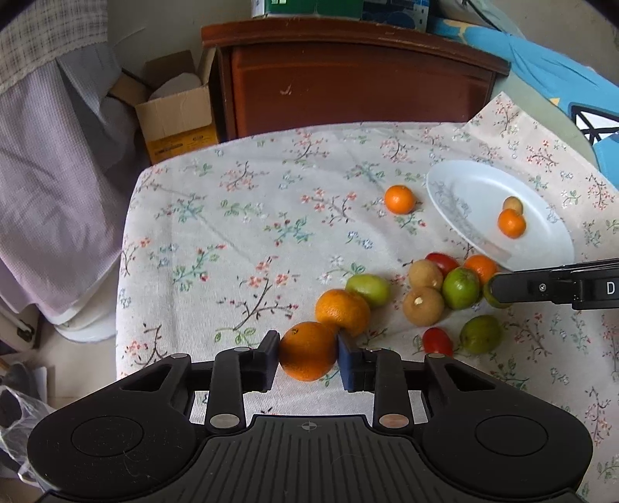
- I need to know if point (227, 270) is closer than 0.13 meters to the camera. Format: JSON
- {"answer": false}
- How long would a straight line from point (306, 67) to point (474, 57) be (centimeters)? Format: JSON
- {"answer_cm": 27.1}
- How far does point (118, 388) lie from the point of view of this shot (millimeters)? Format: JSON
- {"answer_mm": 65}
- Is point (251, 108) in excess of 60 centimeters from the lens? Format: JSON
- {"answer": false}
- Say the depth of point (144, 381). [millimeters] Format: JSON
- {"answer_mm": 76}
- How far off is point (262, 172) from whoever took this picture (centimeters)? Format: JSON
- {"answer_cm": 30.8}
